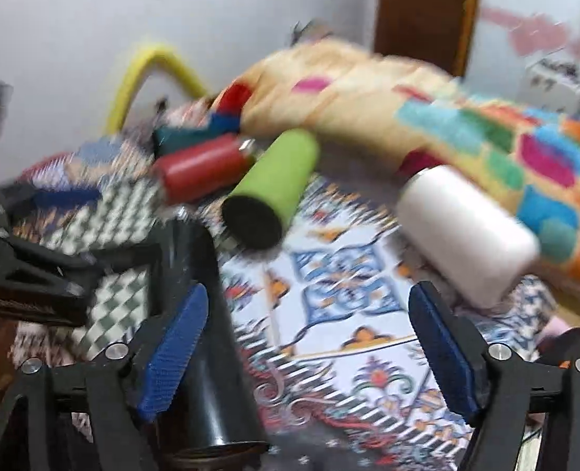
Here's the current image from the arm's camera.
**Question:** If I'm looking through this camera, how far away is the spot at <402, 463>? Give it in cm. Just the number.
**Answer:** 17.2

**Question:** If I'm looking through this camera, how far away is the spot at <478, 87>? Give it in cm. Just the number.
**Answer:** 165.7

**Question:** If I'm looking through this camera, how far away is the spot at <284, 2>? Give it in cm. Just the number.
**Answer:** 160.5

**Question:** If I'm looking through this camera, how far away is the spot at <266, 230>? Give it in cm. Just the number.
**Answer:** 30.3

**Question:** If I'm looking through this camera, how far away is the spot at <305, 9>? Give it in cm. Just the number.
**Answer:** 176.7

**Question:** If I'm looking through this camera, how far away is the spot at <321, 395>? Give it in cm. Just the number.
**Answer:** 21.4

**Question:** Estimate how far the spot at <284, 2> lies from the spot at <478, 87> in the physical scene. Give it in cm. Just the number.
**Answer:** 134.9

